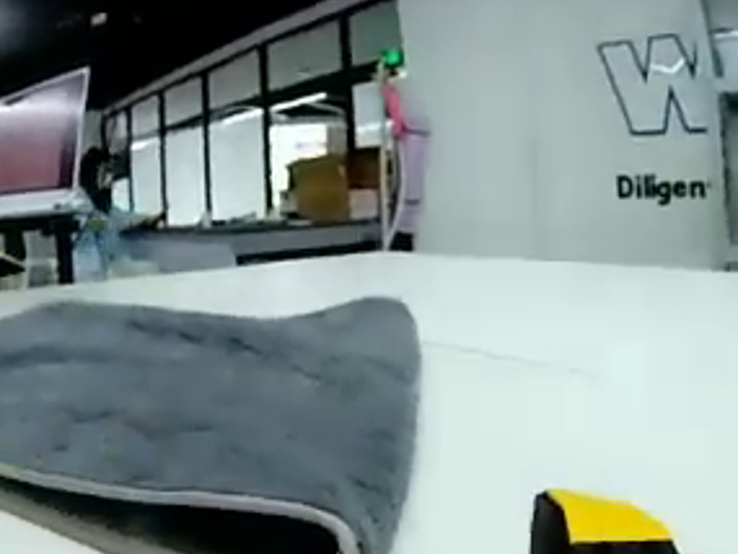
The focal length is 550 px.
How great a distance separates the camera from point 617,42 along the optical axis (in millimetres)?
2264

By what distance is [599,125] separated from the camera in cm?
240.1

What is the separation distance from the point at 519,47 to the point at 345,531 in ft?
9.013

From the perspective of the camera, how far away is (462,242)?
281.2cm

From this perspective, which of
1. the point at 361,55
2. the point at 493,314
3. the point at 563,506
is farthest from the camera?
the point at 361,55

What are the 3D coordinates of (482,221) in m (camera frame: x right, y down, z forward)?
(0.584, -0.270, 2.739)

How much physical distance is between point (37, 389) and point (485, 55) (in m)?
2.743

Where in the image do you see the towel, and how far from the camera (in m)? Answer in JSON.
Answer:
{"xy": [167, 376], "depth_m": 0.275}

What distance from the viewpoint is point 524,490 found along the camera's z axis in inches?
7.83

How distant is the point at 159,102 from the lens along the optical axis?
5330 millimetres

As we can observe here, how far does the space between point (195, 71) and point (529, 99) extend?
12.117 ft

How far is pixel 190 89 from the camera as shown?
5045mm

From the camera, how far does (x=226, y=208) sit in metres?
4.963

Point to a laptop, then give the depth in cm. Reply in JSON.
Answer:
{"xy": [37, 143], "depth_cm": 84.7}

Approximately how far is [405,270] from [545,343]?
20.16 inches

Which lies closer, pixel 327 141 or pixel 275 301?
pixel 275 301

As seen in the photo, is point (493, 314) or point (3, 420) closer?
point (3, 420)

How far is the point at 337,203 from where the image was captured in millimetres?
3458

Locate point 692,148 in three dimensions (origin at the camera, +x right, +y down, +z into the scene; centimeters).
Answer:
(150.3, -52.5, 212.7)
